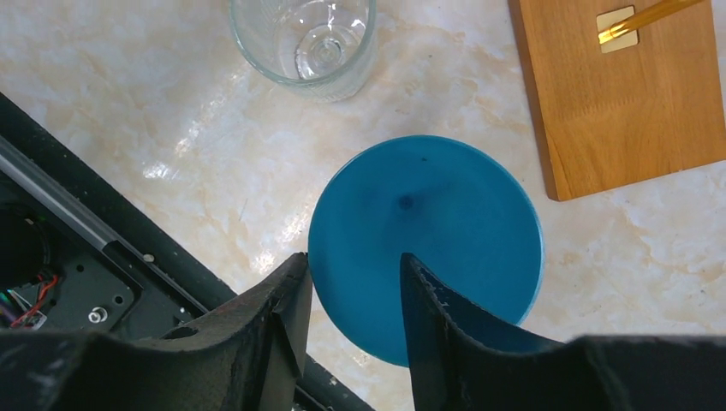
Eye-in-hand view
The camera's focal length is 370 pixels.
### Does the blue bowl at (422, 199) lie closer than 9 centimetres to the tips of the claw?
yep

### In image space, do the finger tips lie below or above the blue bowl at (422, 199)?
below

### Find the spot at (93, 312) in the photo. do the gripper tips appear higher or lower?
higher

